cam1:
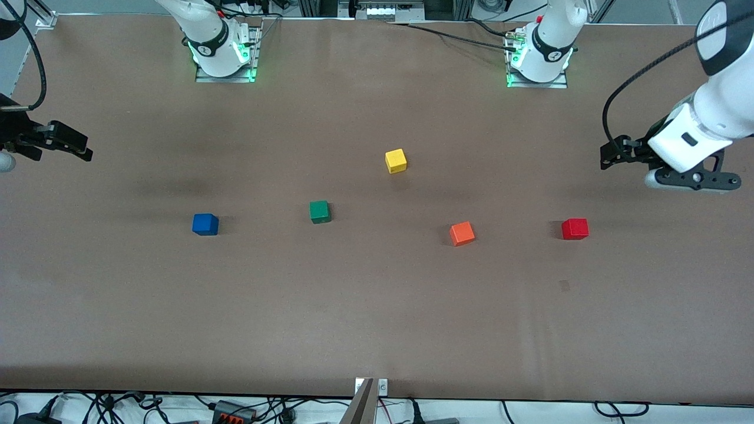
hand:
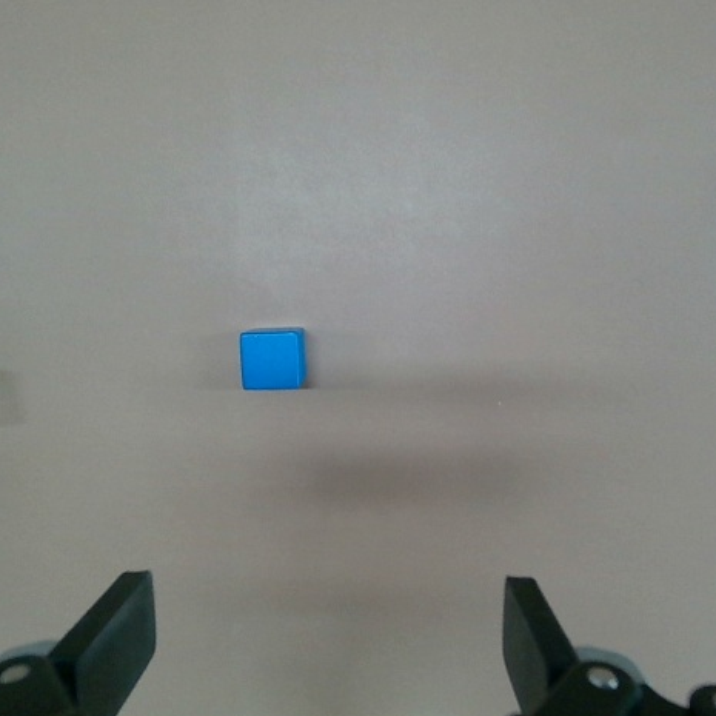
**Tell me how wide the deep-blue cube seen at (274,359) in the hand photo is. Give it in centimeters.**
5.6 cm.

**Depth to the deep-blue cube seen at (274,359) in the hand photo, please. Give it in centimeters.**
50.9 cm.

